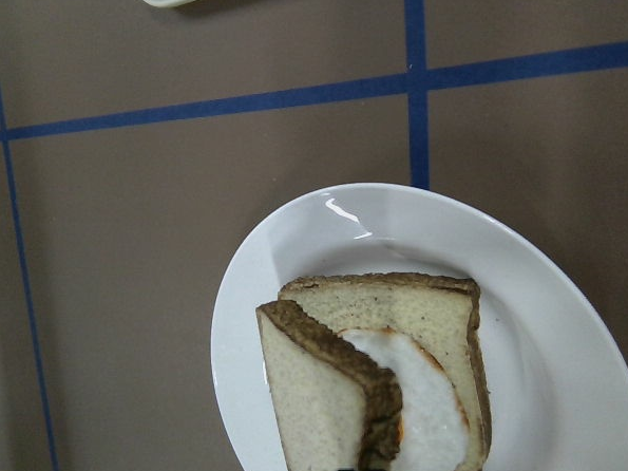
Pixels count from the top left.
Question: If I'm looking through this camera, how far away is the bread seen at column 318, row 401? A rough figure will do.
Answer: 0.16 m

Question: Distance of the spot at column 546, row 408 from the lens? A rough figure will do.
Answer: 0.22 m

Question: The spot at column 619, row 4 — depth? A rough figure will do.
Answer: 0.20 m

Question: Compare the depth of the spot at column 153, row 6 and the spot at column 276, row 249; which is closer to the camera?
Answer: the spot at column 276, row 249

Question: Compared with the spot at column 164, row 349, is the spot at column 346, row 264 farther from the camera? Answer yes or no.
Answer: no

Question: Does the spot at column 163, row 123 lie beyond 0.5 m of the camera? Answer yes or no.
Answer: no

